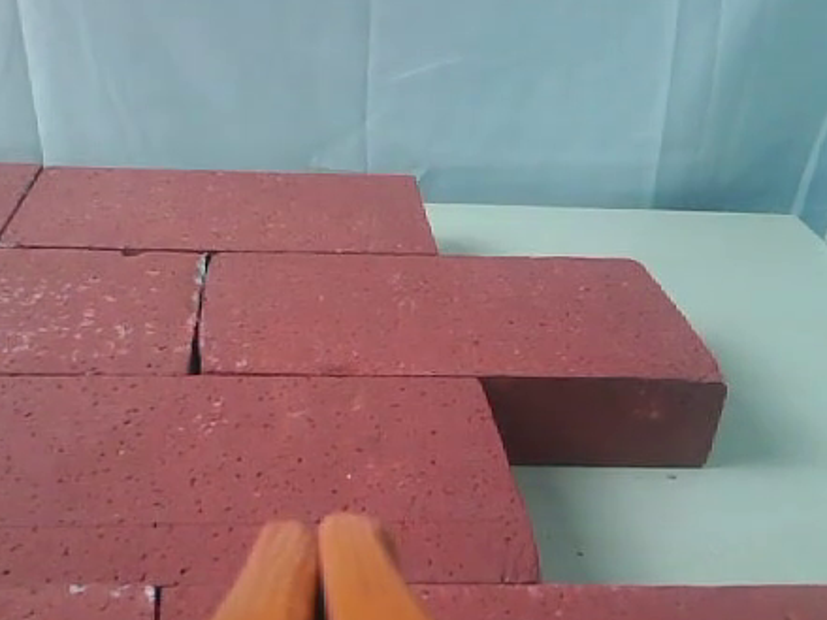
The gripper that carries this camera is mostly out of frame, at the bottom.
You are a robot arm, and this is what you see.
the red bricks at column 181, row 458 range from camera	35.0 cm.
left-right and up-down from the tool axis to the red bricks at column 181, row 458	Left 5.2 cm, down 9.2 cm.
